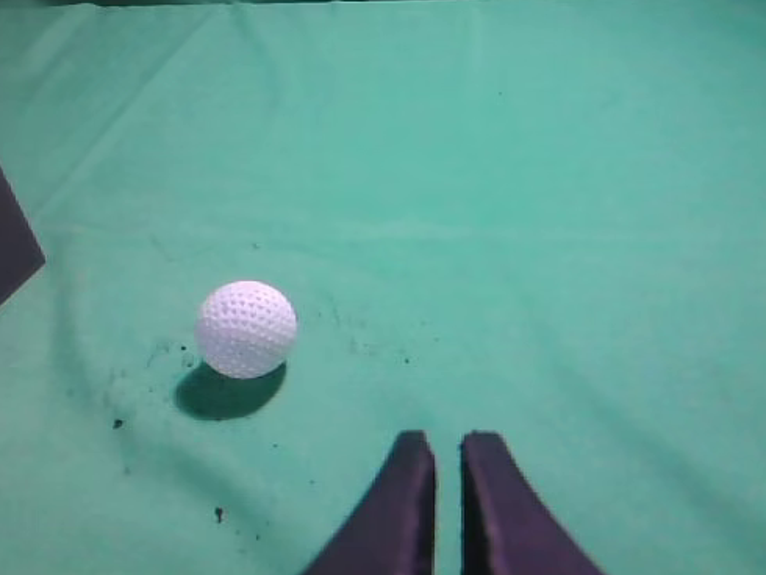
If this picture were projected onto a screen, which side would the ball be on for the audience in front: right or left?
Left.
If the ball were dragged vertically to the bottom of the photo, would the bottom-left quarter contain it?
Yes.
